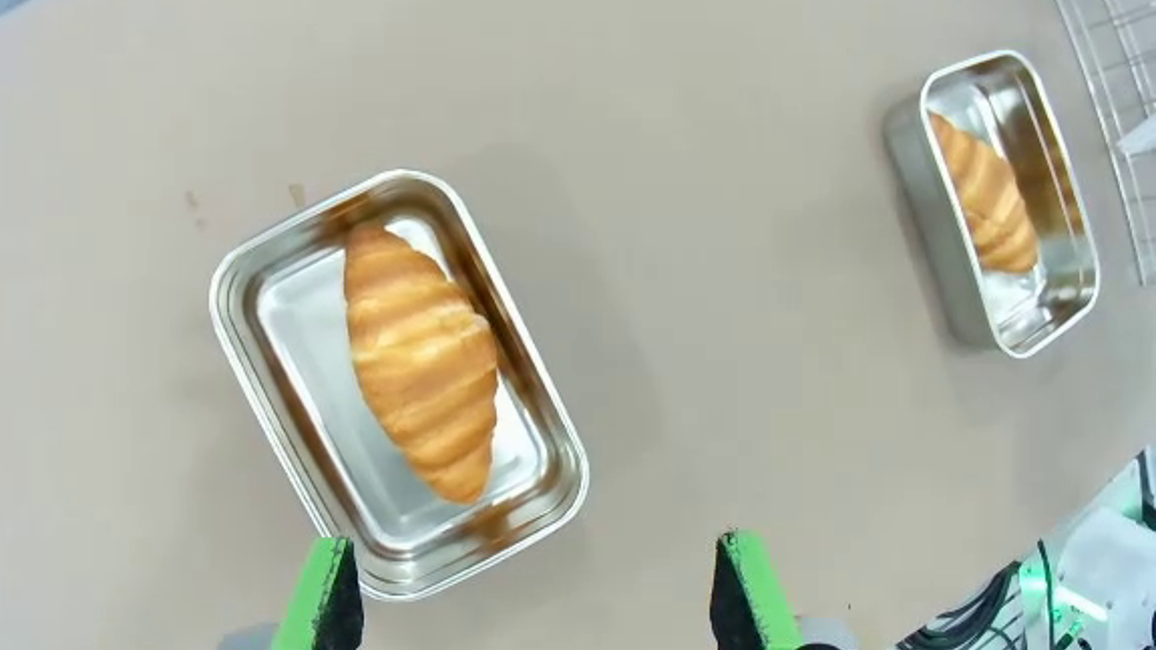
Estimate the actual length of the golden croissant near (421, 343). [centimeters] My estimate is 12.1 cm.
